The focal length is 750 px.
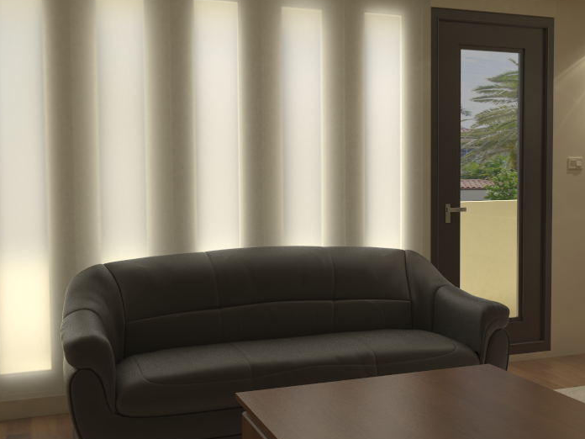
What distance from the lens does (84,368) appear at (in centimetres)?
335

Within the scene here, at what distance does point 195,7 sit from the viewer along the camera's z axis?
4422 mm

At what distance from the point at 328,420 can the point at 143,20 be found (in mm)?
2704

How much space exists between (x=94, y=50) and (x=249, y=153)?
3.48 feet

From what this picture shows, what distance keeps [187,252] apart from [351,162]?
1.20 m

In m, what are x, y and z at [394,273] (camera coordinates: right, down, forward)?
(0.62, 0.33, 4.51)

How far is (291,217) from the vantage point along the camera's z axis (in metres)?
4.68

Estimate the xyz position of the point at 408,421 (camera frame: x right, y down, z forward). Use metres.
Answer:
(0.41, 0.71, 2.60)

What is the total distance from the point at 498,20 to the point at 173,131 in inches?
94.5

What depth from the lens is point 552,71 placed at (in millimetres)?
5275

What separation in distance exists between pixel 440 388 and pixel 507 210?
102 inches

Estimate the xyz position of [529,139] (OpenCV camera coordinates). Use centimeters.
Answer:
(170, -58, 527)

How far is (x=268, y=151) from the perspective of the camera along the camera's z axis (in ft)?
15.1

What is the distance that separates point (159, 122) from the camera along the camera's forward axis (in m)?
4.39

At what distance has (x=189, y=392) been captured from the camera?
3.46 metres

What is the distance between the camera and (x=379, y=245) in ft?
16.0

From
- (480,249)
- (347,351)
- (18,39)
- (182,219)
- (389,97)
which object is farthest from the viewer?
(480,249)

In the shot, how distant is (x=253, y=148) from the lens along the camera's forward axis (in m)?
4.58

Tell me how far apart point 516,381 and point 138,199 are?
93.8 inches

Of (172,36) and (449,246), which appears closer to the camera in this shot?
(172,36)

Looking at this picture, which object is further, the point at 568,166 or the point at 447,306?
the point at 568,166

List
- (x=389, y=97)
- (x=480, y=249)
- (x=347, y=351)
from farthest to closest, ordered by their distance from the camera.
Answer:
(x=480, y=249) → (x=389, y=97) → (x=347, y=351)
